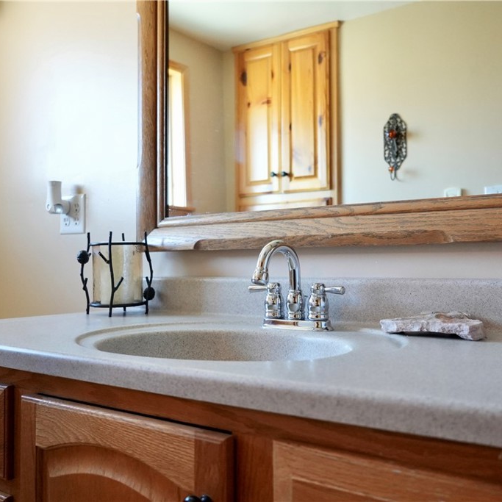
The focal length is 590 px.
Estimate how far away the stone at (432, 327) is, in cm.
97.2
